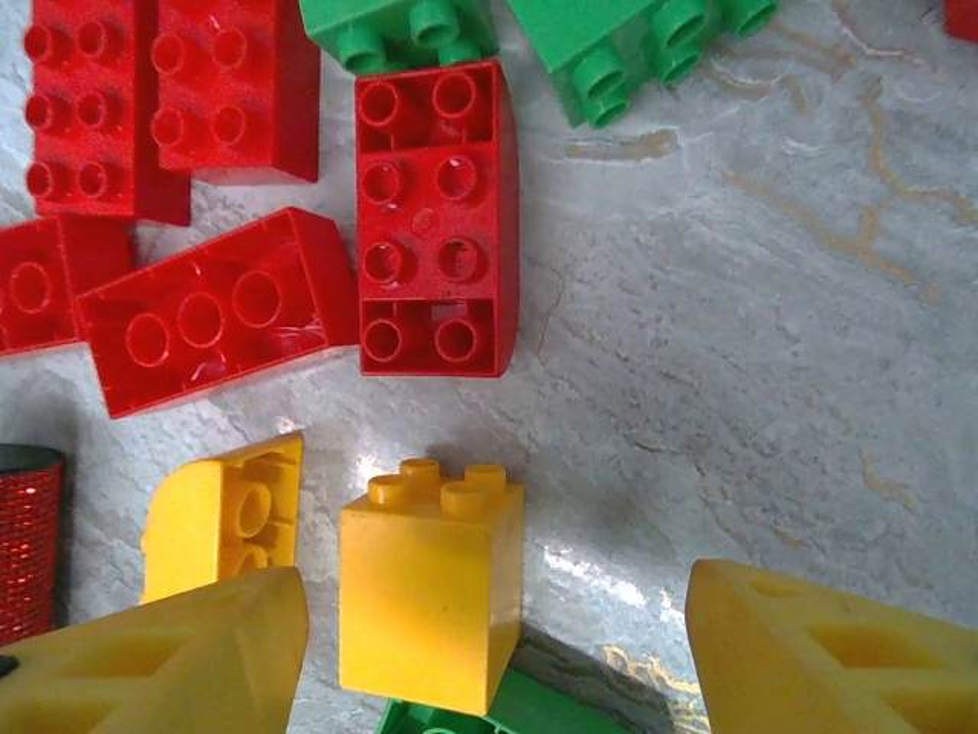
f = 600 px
Does the long yellow lego near 222,516 need moving right or left to be centred horizontally in the frame?
1) left 2) right
2
Is the gripper's fingertip position past the red lego near 436,130 after moving 1.1 inches forward?
1) Yes 2) No
2
From the camera's viewpoint, is the green brick near 375,37 to the left of the gripper?
1) No 2) Yes
2
Moving the long yellow lego near 222,516 horizontally to reach the red lego near 436,130: right or left?
1) left 2) right
2
With the long yellow lego near 222,516 as the fixed target, is the green brick near 375,37 moved down or up in the image?
1) up 2) down
2
For reaching the long yellow lego near 222,516, does the red lego near 436,130 go up or down in the picture?
1) up 2) down
2
